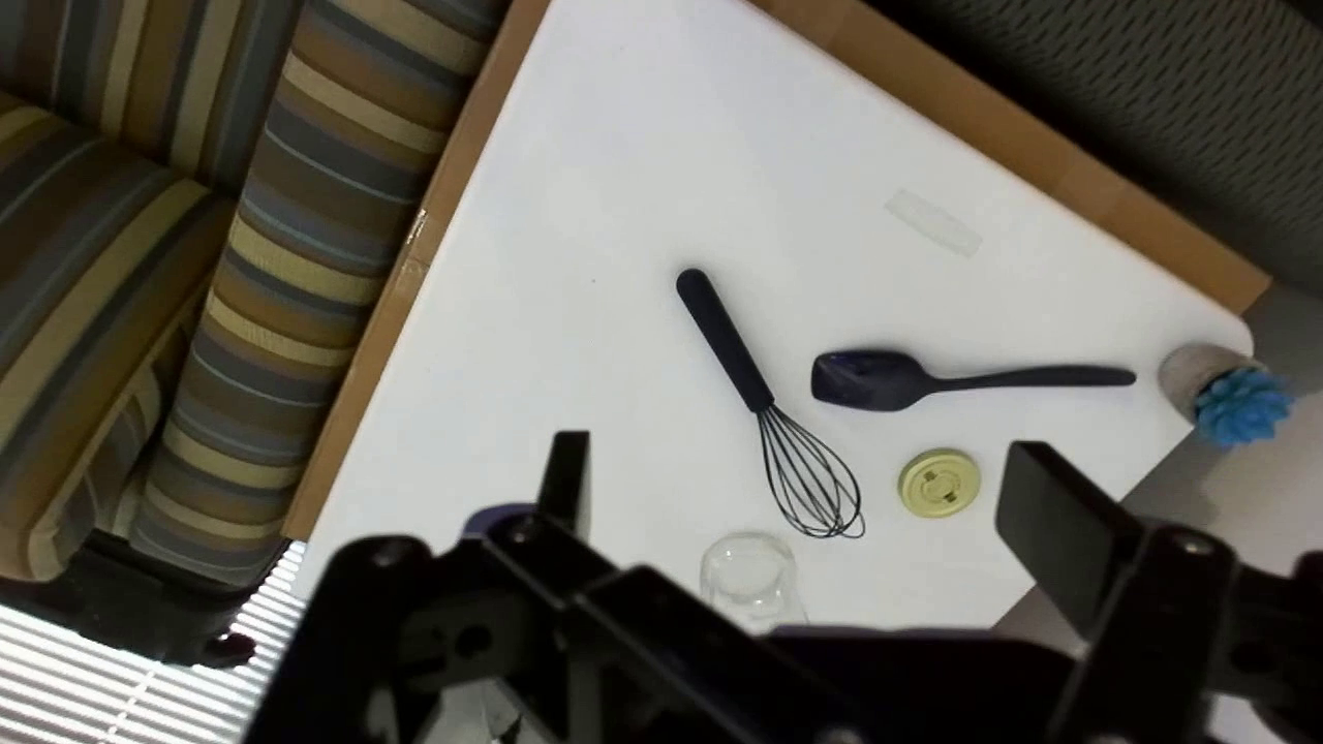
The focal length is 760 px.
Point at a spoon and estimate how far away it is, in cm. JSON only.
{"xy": [870, 380], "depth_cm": 57.6}
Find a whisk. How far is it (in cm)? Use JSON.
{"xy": [810, 478], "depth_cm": 63.7}
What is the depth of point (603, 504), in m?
0.648
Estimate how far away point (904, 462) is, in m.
0.634
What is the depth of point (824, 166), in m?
0.519
